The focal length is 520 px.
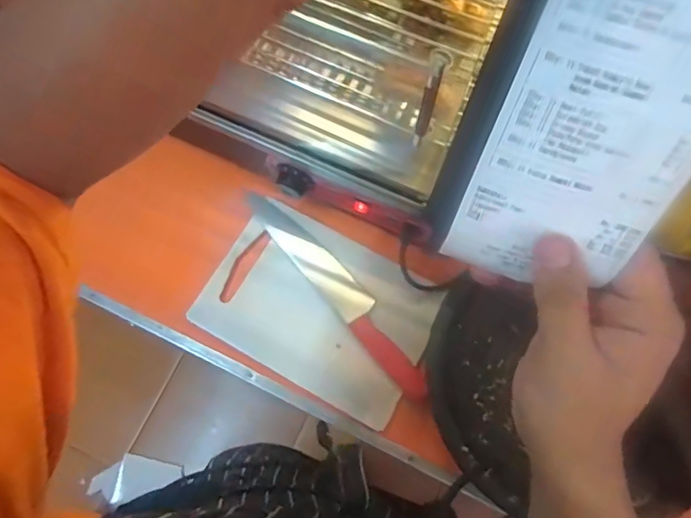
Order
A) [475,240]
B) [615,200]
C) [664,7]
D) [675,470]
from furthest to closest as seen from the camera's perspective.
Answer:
1. [675,470]
2. [475,240]
3. [615,200]
4. [664,7]

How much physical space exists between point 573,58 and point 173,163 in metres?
0.646

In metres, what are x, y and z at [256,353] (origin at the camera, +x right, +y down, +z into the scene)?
(-0.117, 0.125, 0.685)

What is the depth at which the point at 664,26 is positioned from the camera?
0.177 meters

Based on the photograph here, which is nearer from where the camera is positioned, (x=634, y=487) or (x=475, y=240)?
(x=475, y=240)

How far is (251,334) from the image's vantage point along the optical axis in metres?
0.691

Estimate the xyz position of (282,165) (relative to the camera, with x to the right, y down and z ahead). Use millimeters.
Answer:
(-81, -119, 664)

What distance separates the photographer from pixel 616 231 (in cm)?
22.6

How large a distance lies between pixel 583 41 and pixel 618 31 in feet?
0.035

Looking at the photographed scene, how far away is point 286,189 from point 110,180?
231 millimetres

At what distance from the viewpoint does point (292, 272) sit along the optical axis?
0.712 metres

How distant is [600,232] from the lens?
0.228m

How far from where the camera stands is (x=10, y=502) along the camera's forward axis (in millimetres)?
226

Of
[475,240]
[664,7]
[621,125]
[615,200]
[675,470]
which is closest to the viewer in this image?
[664,7]

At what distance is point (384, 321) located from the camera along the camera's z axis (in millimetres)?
683

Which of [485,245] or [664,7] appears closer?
[664,7]

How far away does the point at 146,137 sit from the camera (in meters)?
0.253

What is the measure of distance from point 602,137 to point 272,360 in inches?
21.72

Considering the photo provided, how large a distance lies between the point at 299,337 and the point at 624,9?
0.566 metres

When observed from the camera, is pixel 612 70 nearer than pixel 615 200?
Yes

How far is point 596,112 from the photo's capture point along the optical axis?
196mm

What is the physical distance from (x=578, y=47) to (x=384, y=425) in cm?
53.2

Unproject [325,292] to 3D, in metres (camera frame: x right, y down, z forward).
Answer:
(-0.027, 0.046, 0.704)
